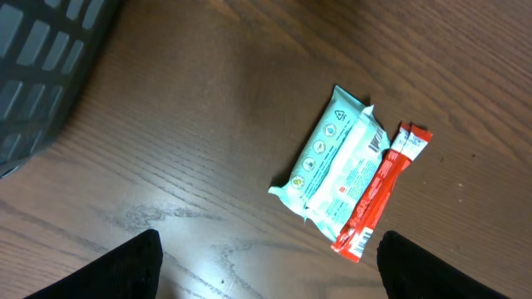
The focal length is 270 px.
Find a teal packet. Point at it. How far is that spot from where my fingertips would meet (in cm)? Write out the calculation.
Where the fingertips would meet: pixel (265, 245), depth ~ 9.5 cm
Teal packet: pixel (341, 157), depth ~ 25.3 cm
Forward = object depth - fingertip depth = 25.3 - 9.5 = 15.8 cm
Right of the fingertips ~ 7.0 cm
Down from the fingertips ~ -2.7 cm
Distance = sqrt(forward**2 + right**2 + down**2) = sqrt(15.8**2 + 7.0**2 + (-2.7)**2) = 17.5 cm
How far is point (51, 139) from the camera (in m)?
0.237
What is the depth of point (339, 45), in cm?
26.7
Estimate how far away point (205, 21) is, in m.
0.250
